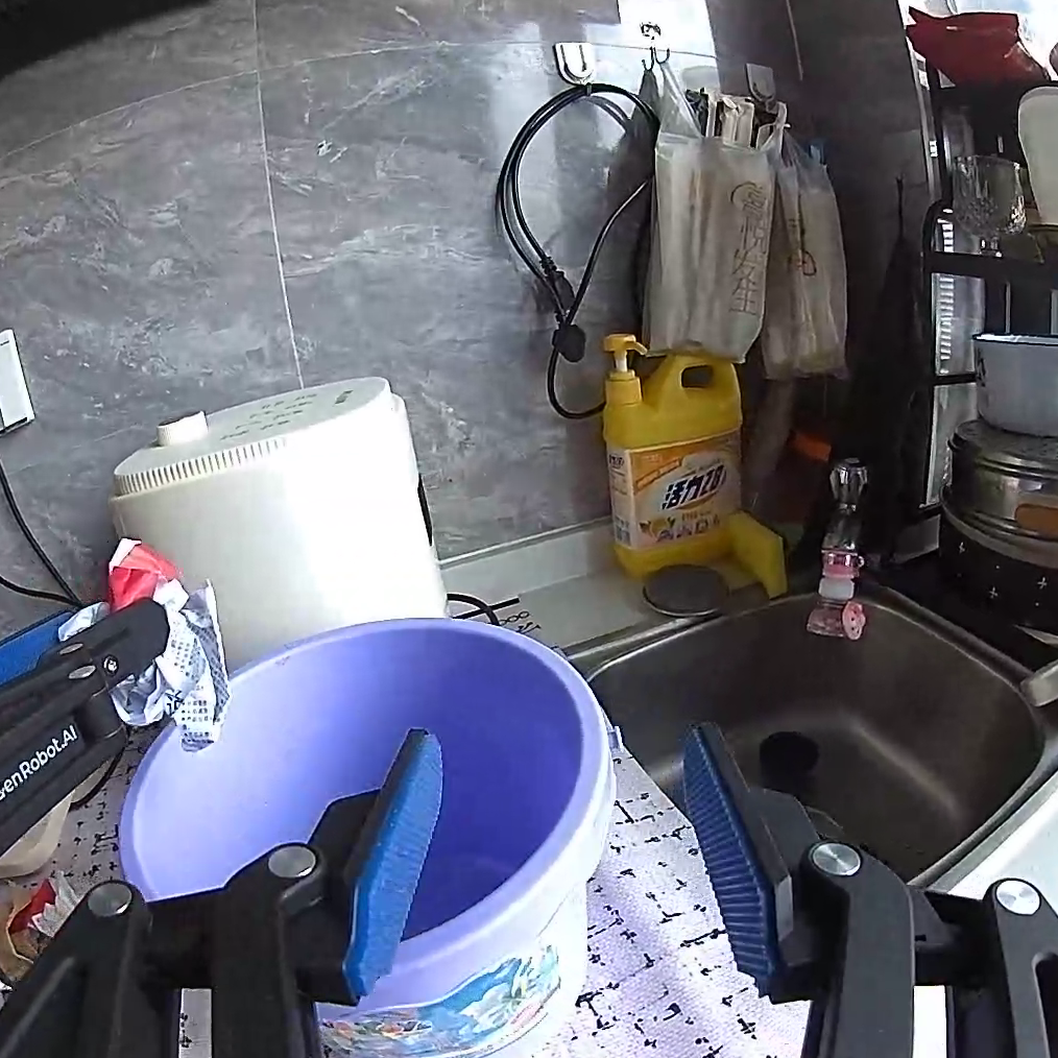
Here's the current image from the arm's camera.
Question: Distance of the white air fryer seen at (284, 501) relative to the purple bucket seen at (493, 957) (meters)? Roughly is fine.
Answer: My estimate is 0.26 m.

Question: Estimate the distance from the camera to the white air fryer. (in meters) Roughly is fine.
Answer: Depth: 0.33 m.

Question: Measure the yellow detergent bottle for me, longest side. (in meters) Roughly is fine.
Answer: Estimated 0.21 m.

